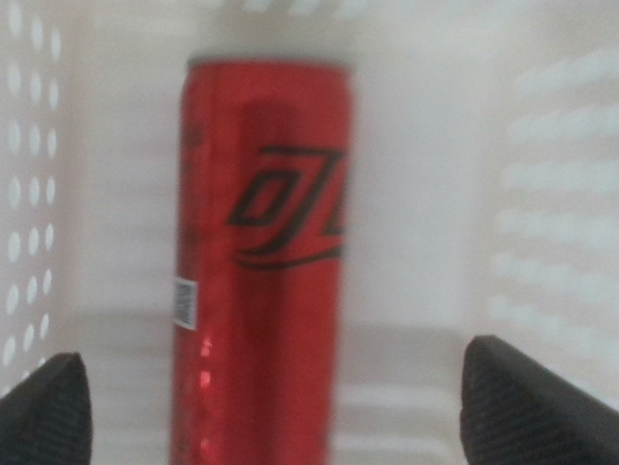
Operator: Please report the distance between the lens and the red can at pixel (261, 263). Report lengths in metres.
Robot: Depth: 0.177 metres.
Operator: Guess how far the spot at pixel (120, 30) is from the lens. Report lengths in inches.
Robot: The depth is 8.2 inches.
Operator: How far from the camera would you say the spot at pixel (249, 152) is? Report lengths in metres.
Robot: Estimated at 0.173 metres.
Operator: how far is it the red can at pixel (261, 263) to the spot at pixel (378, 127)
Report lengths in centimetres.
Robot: Best guess: 7.2 centimetres.
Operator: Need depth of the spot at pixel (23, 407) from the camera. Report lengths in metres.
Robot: Maybe 0.091 metres.
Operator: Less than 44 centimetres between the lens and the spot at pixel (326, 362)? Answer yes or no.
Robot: Yes
